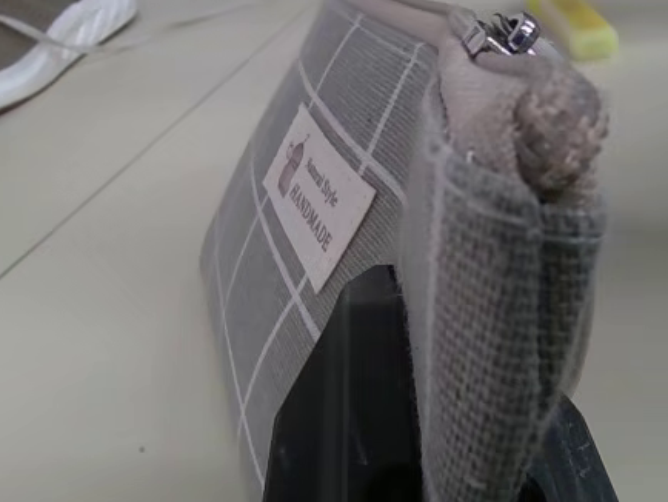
**Question:** Depth to the pouch at <316, 170>, please. Give it in mm. Return JSON.
**Answer:** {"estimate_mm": 138}

**Question:** distance camera point <323, 301>
Give it in mm. Return JSON.
**Answer:** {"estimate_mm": 128}

**Question:** Check if point <376, 171> is closer to camera than point <262, 356>. Return JSON.
**Answer:** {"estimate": true}

**Question:** Tell me: point <271, 159> or point <103, 184>, which is nearer the camera? Return JSON.
**Answer:** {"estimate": "point <271, 159>"}

**Question:** What's the depth of point <582, 288> in this frame? Give it in mm. Return JSON.
**Answer:** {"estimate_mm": 56}

